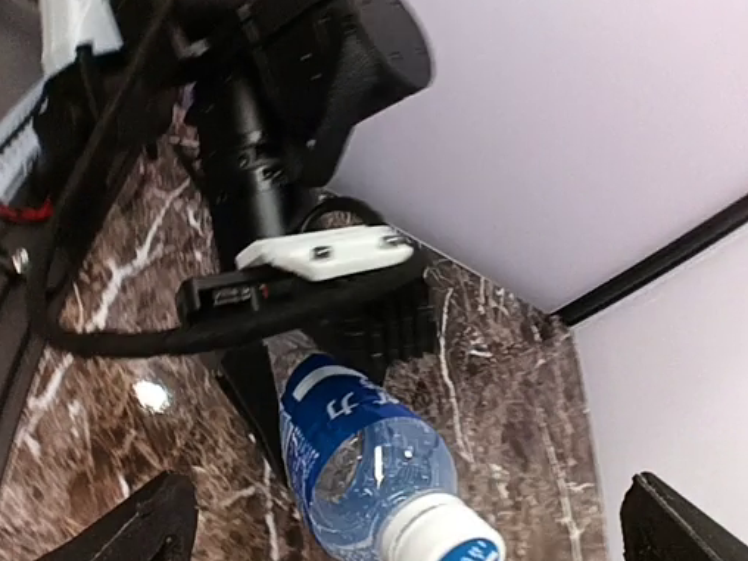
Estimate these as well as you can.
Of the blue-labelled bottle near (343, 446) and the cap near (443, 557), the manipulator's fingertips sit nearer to the cap.
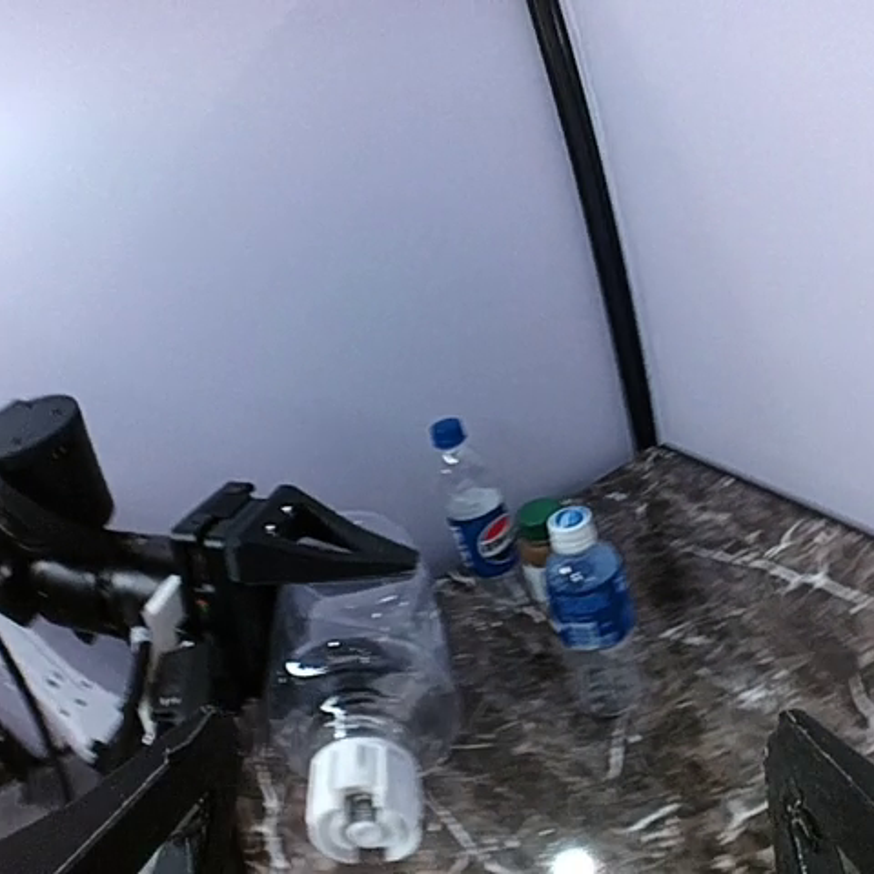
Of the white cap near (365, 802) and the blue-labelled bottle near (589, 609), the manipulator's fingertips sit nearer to the white cap.
